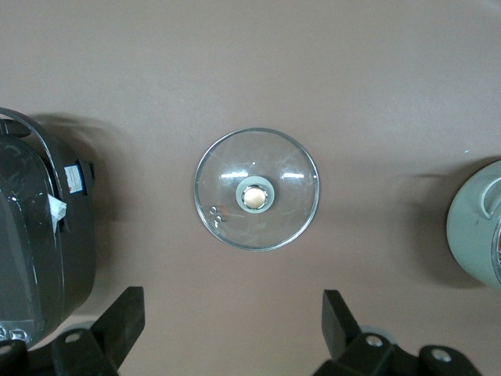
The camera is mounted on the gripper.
Question: how much do we shift the wrist sideways to center the fingers on the big black electric cooker at (39, 227)
Roughly is fine. Say it as you would aloud.
Answer: thirty centimetres left

Question: How far forward until the jaws are level with the big black electric cooker at (39, 227)? Roughly is fine. Say it as you would aloud.
Answer: twenty-eight centimetres

